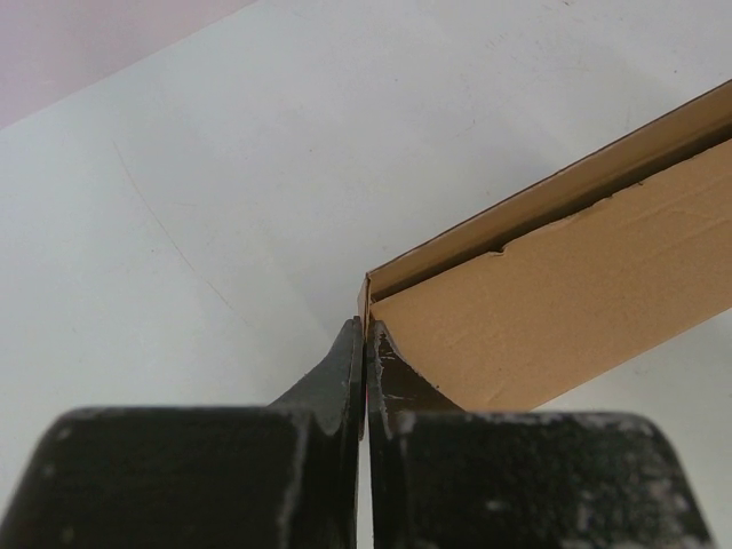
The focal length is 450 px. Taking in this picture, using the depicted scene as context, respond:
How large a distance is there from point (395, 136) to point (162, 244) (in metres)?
0.243

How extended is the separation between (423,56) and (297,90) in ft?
0.463

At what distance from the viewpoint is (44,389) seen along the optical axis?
1.189 feet

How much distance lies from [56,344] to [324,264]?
23.8 cm

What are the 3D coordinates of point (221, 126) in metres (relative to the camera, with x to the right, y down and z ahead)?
(-0.154, -0.157, 0.460)

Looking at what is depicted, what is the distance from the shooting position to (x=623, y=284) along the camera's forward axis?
0.592ft

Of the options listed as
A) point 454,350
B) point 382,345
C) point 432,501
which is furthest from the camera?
point 454,350

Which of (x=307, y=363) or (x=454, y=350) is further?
(x=307, y=363)

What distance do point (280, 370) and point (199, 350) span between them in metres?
0.071

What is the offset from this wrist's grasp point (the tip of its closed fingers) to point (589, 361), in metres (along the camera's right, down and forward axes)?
(0.090, 0.016, 0.029)

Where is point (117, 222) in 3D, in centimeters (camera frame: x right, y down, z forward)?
(-24.0, -5.3, 42.2)

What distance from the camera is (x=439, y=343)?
0.178 m

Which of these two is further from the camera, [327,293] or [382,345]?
[327,293]

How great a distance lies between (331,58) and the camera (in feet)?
1.601

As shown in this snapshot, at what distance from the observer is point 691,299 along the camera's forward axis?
0.185m

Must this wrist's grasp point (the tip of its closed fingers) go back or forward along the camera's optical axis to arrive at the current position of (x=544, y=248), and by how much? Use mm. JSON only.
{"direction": "forward", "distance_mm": 29}

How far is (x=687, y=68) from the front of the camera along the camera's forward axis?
0.453 m

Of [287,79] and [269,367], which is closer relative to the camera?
[269,367]

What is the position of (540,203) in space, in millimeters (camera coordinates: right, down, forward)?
(71, -31, 184)

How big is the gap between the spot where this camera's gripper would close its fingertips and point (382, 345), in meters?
0.031

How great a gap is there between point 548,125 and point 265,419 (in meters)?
0.469

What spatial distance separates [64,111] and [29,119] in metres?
0.038

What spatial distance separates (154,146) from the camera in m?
0.455

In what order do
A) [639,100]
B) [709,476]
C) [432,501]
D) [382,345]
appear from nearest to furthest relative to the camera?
[432,501]
[382,345]
[709,476]
[639,100]

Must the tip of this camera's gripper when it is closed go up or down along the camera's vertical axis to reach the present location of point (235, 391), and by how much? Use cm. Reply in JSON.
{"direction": "down", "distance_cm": 7.2}

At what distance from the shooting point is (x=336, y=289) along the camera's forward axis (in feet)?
1.249

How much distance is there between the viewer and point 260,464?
0.104 feet
